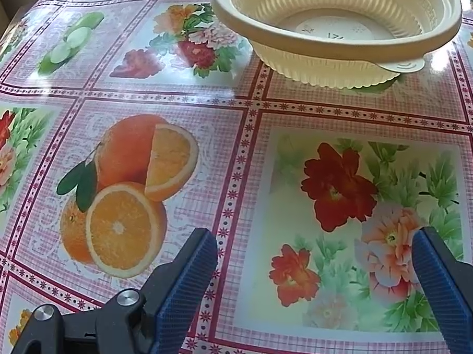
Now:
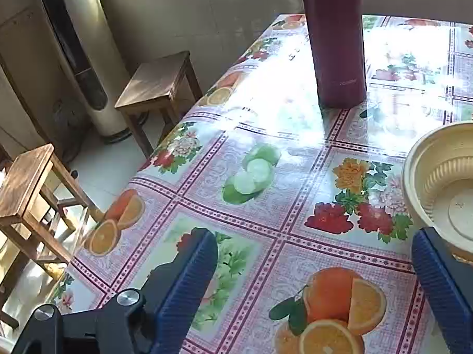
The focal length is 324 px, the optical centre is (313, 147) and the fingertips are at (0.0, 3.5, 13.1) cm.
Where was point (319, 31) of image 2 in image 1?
out of view
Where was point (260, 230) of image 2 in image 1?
[63, 93]
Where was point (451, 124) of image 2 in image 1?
out of view
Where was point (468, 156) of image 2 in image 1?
out of view
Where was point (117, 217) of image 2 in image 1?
out of view
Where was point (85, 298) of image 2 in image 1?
out of view
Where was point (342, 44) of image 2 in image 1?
out of view
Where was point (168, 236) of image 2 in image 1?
out of view
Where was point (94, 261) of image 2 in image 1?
out of view
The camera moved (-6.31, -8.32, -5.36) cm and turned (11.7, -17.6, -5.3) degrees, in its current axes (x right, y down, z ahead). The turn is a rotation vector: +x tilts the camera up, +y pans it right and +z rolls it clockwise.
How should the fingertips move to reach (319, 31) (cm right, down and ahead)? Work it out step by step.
In image 1: out of view, so can't triangulate
Estimated depth ≈ 33.2 cm
Right of the camera ≈ 0.6 cm
Down from the camera ≈ -12.5 cm
Offset = (right, down, depth) − fingertips = (0.6, -12.5, 33.2) − (0.0, 3.5, 13.1) = (0.6, -16.0, 20.1) cm
Would closing now pinch that exact spot? no
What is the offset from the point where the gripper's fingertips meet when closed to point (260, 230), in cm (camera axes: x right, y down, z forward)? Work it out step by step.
In image 1: (63, 93)
Lens distortion: too large to triangulate
Estimated depth ≈ 27.5 cm
Right of the camera ≈ -4.7 cm
Down from the camera ≈ 7.3 cm
Offset = (right, down, depth) − fingertips = (-4.7, 7.3, 27.5) − (0.0, 3.5, 13.1) = (-4.7, 3.8, 14.4) cm
Would closing now pinch that exact spot? no
